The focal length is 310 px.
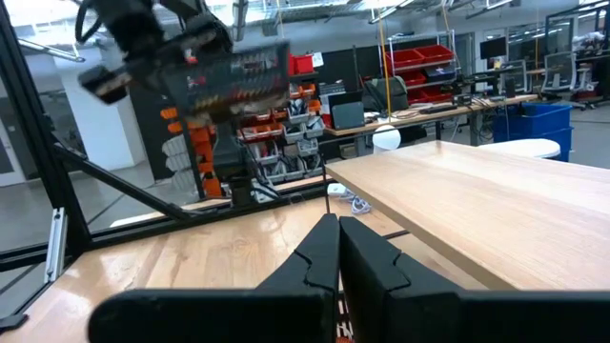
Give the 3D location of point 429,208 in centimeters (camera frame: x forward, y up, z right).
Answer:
(25.5, -2.9, 10.2)

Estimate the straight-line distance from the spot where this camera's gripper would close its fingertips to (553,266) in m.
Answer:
0.137

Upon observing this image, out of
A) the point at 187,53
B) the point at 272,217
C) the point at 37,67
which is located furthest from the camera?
the point at 37,67

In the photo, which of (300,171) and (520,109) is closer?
(300,171)

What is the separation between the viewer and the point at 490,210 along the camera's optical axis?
0.768 ft

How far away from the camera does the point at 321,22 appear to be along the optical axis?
14.557 feet

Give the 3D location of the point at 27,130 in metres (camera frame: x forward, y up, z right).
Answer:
(0.602, 0.086, -0.554)

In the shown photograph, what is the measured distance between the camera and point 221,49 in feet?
1.426

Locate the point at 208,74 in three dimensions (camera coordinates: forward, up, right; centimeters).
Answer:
(39.0, 12.6, -12.6)

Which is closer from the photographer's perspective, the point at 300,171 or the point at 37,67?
the point at 300,171

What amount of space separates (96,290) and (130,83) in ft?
1.156

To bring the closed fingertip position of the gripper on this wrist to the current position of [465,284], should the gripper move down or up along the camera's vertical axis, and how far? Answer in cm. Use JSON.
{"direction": "down", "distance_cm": 11.6}

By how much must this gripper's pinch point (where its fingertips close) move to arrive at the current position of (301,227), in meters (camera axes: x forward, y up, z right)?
(0.507, -0.089, -0.021)

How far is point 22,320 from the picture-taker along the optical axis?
0.454 metres

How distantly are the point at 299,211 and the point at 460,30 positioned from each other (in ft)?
16.957

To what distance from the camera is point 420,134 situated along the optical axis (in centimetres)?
305.8

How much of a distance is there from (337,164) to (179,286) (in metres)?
0.314

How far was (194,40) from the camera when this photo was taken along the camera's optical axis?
15.87 inches

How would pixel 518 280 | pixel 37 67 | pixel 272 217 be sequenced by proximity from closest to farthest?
pixel 518 280 → pixel 272 217 → pixel 37 67

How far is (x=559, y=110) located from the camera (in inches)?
104.25

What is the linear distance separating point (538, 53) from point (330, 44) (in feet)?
10.797

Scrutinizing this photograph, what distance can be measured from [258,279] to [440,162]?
308 millimetres

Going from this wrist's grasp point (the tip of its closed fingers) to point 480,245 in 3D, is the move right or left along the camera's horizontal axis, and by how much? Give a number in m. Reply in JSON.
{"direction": "right", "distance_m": 0.099}

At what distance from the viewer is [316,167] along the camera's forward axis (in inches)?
97.78

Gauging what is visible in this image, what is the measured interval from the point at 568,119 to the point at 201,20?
11.024 ft

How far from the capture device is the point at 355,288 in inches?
3.03

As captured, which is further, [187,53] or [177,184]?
[177,184]
